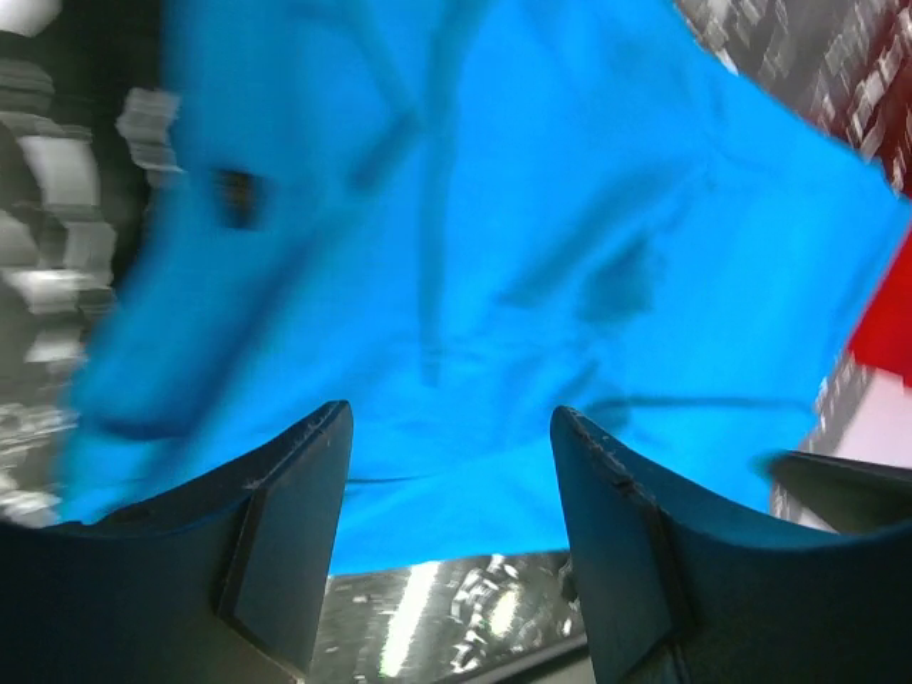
**do i go right to grab the cloth @ 533,207? (Y/N)**
Y

**Given the gripper's current pointing direction, how far ahead of the fingertips is the cloth @ 533,207? Give it in meters. Digits only.**
0.117

